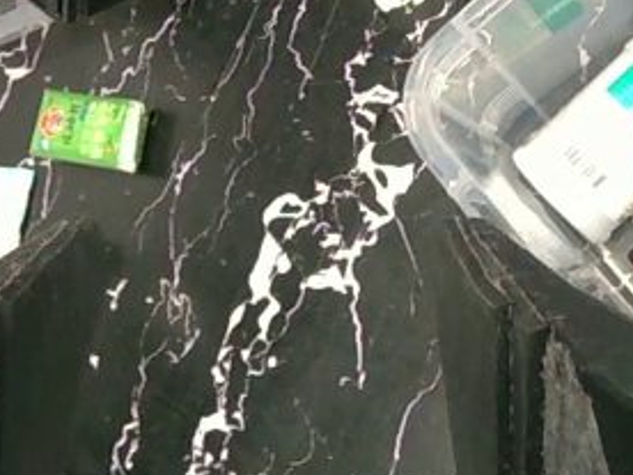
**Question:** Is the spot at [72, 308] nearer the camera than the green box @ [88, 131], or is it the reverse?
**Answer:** the spot at [72, 308]

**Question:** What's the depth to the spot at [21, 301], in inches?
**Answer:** ~4.2 inches

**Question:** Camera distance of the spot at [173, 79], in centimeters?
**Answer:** ~44.2 centimeters

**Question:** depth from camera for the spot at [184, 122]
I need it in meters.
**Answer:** ~0.437 meters

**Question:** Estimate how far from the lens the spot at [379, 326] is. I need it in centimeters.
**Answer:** ~38.7 centimeters

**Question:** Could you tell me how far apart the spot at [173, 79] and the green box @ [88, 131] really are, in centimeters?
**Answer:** ~4.9 centimeters

